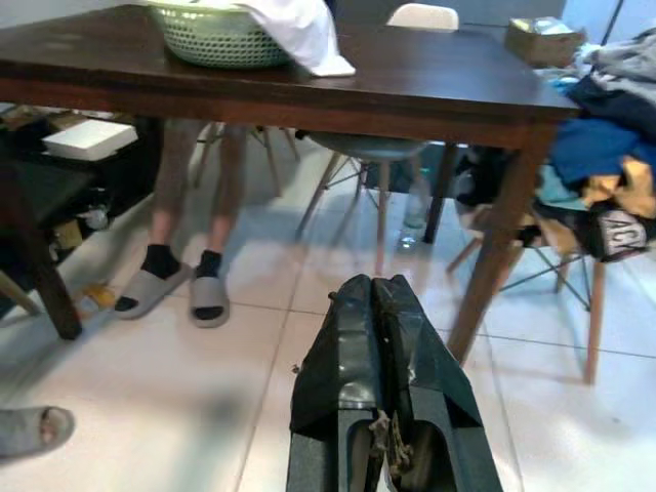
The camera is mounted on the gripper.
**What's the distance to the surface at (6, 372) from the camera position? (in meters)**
0.972

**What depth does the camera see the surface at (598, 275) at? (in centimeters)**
100.2

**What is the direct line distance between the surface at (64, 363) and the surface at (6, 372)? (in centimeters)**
11.7

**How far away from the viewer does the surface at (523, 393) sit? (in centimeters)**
105.8

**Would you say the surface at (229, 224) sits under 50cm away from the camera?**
No.

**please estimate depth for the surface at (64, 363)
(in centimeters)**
100.4

